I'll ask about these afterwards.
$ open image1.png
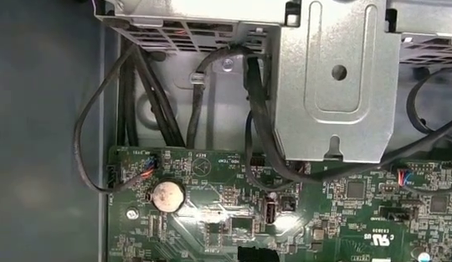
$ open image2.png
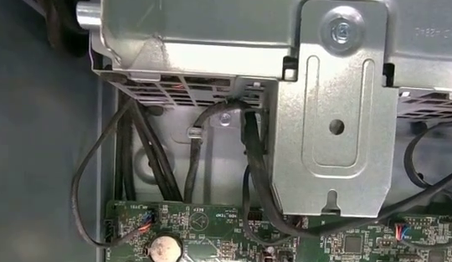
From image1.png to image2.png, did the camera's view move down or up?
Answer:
up
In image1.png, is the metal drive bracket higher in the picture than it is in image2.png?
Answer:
yes
